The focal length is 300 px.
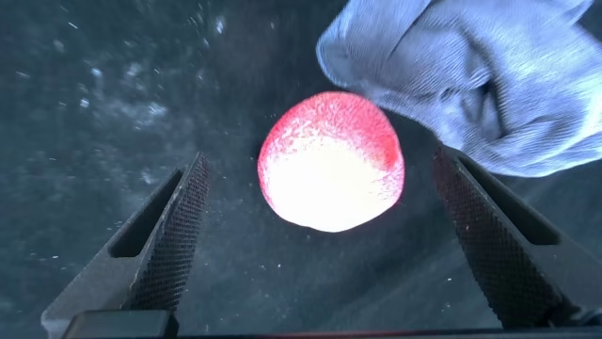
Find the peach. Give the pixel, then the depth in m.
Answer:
(331, 162), 0.122 m

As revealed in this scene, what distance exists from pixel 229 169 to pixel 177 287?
0.303 ft

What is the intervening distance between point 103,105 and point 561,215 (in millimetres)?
323

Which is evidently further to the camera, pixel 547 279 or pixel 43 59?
pixel 43 59

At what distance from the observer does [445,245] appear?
8.66 inches

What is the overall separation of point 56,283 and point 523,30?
10.05 inches

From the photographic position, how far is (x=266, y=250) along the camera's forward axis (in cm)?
19.0

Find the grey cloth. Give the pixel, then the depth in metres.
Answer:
[480, 76], 0.130 metres

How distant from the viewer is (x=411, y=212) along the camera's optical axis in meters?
0.205

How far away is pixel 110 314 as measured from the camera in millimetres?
58

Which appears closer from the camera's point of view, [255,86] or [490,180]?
[490,180]

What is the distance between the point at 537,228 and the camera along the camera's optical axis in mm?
77

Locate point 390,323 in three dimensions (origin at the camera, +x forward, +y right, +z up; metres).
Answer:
(0.230, 0.073, -0.118)

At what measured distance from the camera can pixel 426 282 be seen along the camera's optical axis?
0.227 meters

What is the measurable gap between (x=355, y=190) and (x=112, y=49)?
131 mm

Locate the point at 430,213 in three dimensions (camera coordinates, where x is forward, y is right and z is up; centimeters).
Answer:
(20.9, 9.3, -3.1)

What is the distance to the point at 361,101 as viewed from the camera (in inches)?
5.23

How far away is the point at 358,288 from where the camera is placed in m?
0.213
